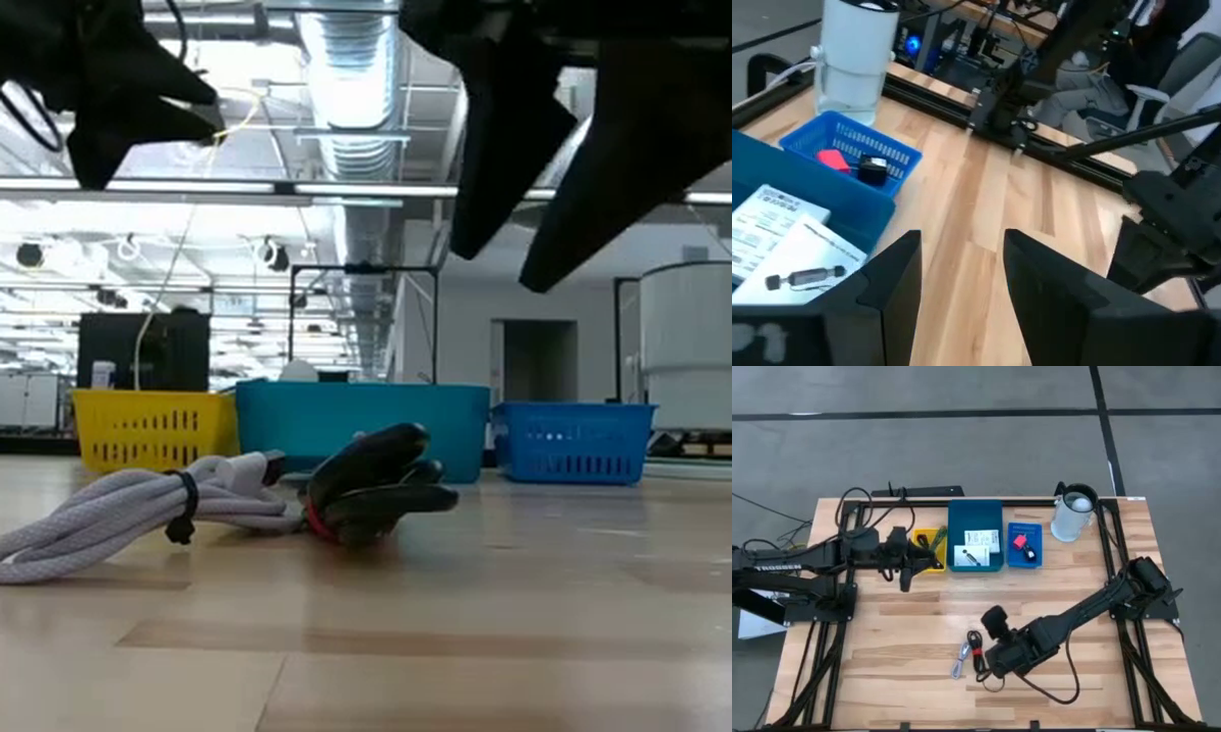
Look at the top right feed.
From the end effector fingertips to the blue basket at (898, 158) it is 0.380 meters.
